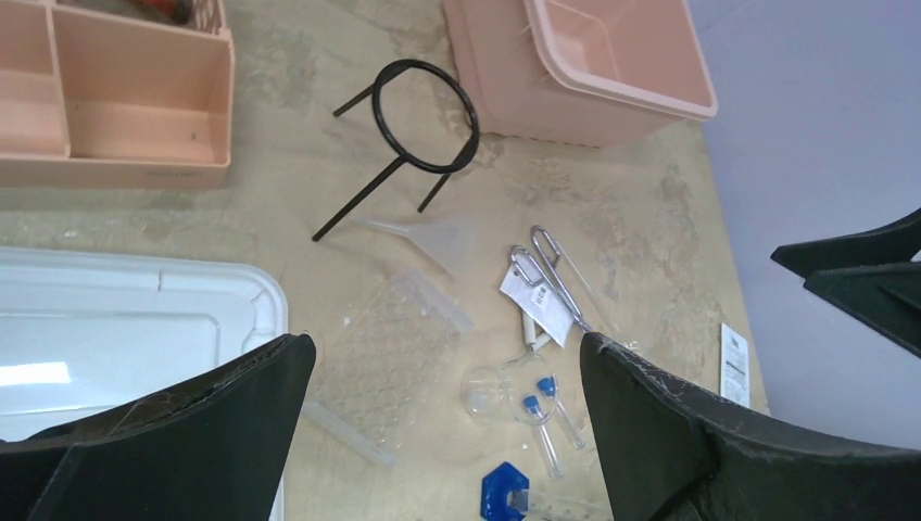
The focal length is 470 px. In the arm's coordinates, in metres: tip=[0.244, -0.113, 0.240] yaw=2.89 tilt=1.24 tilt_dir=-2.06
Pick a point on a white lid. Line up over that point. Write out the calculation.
White lid: at (120, 322)
Spot straight below the gripper: (266, 388)
Error right in the picture: about -0.092 m
Error up in the picture: about 0.034 m
Picture right, in the arm's axes = (cos(yaw), sin(yaw)) = (cos(2.89), sin(2.89)) = (-0.969, 0.249)
Picture up, in the arm's axes = (-sin(yaw), cos(yaw)) = (-0.249, -0.969)
Move = error right * picture right + error up * picture up = -0.092 * (-0.969, 0.249) + 0.034 * (-0.249, -0.969) = (0.081, -0.056) m
New position = tip + move = (0.244, -0.113) + (0.081, -0.056) = (0.325, -0.169) m
Distance to move = sqrt(0.081^2 + (-0.056)^2) = 0.098 m
Lined up to begin with (within 0.02 m)? 0.098 >= 0.02, so no
